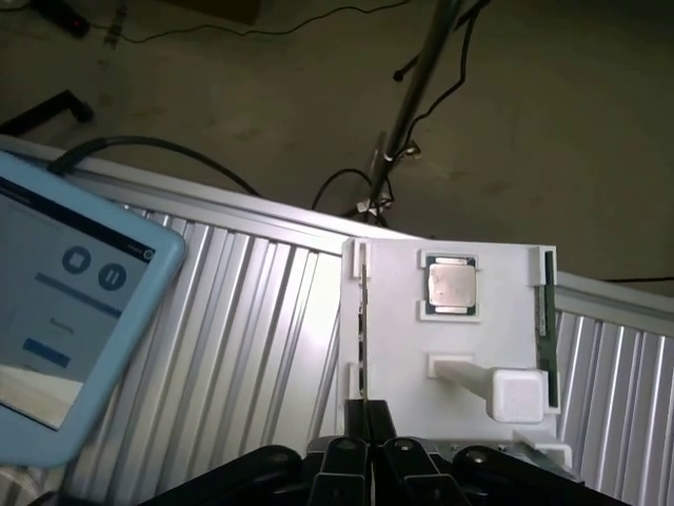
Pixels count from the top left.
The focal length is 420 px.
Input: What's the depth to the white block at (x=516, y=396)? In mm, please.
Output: approximately 232 mm
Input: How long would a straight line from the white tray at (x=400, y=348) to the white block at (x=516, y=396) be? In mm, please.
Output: approximately 148 mm
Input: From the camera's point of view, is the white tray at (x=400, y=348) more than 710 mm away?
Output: nope
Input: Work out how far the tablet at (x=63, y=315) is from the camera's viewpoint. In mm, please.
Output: approximately 347 mm
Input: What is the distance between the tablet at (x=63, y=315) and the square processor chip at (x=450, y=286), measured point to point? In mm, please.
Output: approximately 334 mm
